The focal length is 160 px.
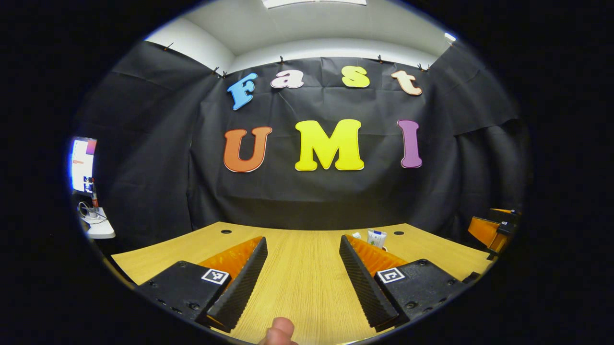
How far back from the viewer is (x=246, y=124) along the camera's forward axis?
58.1 cm

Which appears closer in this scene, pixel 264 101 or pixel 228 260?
pixel 228 260

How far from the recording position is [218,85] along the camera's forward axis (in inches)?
24.32

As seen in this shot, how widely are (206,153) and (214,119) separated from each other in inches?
7.45

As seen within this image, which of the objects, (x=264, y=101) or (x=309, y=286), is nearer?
(x=309, y=286)

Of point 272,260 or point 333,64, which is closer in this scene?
point 272,260

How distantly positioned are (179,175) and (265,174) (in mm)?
418

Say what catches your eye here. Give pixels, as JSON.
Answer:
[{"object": "monitor", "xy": [83, 164]}, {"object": "white toothpaste tube", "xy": [375, 237]}]

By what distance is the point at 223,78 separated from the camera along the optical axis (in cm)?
63.0

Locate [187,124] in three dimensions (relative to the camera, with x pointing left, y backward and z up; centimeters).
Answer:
(61.1, -58.1, 30.7)

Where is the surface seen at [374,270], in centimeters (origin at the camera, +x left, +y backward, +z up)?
(-4.6, -7.6, -7.1)

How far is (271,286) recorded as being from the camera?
219 millimetres

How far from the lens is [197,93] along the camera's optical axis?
61.3 cm

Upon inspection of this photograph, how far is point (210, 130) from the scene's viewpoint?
1.915 feet

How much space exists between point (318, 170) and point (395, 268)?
48.4 centimetres

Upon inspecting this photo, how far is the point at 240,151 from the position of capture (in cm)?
57.3

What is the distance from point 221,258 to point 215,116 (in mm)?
740

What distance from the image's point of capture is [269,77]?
0.574 m
